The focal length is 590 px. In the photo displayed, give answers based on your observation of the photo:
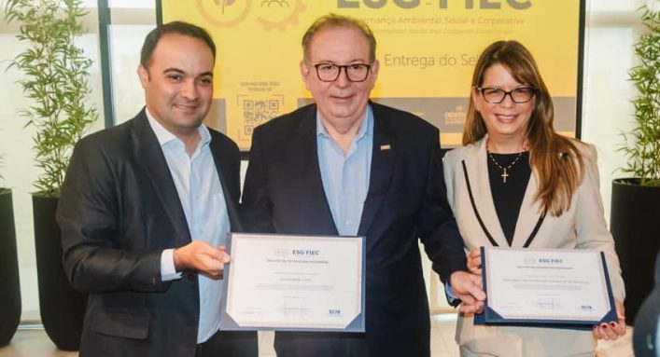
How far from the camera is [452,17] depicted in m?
4.86

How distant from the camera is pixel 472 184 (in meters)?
2.27

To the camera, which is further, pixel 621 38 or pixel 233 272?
pixel 621 38

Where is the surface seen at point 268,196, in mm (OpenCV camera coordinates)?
(-241, 69, 2309)

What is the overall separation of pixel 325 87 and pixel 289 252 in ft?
2.17

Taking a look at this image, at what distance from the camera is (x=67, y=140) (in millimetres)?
4340

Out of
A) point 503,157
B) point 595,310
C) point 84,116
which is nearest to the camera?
point 595,310

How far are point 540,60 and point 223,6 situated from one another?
2669 mm

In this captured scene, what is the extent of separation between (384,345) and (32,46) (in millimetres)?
4109

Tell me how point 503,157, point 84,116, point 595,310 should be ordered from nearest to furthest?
point 595,310 < point 503,157 < point 84,116

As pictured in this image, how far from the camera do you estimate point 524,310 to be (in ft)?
6.40

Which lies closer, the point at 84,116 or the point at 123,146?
the point at 123,146

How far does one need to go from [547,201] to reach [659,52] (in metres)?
3.18

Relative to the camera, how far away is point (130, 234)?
2061 millimetres

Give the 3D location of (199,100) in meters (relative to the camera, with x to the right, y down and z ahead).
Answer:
(-0.49, -0.29, 2.21)

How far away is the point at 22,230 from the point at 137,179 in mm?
3861

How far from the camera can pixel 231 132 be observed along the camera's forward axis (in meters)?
4.95

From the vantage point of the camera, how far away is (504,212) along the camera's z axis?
2.21 metres

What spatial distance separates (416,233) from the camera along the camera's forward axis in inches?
94.3

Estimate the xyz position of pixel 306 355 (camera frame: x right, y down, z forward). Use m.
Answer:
(-0.09, 0.68, 2.26)

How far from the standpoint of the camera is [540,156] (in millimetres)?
2219

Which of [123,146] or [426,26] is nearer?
[123,146]

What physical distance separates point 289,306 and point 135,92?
3.72m
